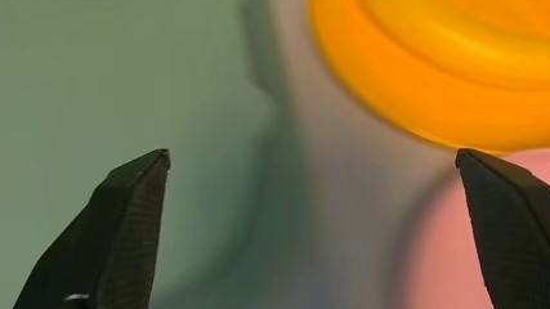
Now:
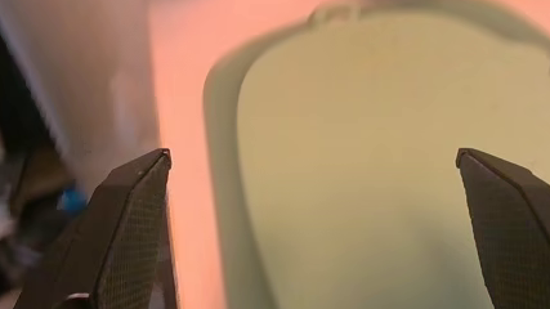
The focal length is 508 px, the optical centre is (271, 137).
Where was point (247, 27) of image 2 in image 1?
out of view
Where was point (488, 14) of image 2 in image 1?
out of view
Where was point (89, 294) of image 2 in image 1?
on the gripper
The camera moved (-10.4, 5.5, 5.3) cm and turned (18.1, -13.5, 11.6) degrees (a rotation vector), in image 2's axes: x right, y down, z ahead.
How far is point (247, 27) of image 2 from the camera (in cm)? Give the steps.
Same point in image 1: out of view, so can't triangulate
Depth ≈ 39.1 cm
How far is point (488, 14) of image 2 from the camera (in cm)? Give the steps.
Same point in image 1: out of view, so can't triangulate
Depth ≈ 33.9 cm
